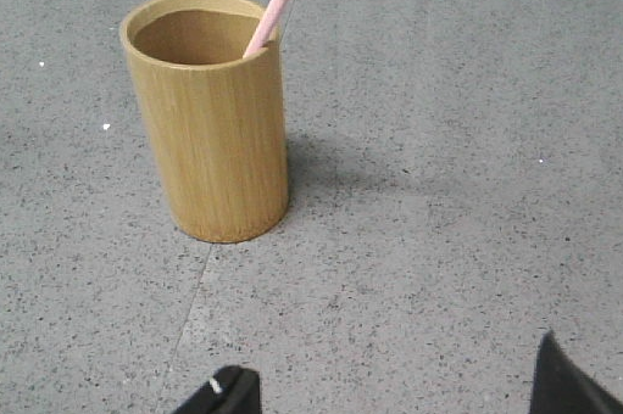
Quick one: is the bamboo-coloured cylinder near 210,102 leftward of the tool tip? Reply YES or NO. YES
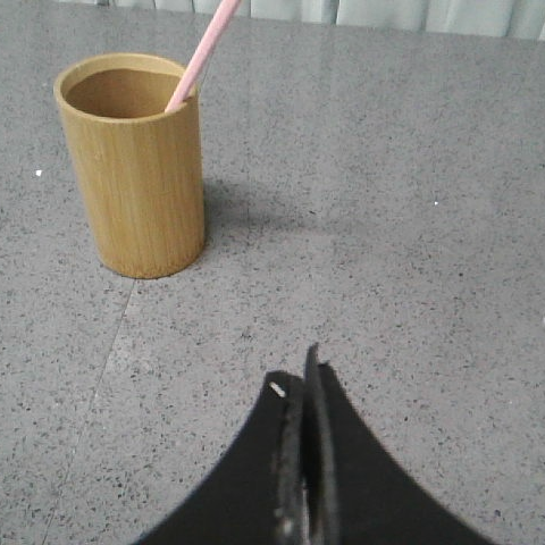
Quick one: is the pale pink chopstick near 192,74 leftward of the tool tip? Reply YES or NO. YES
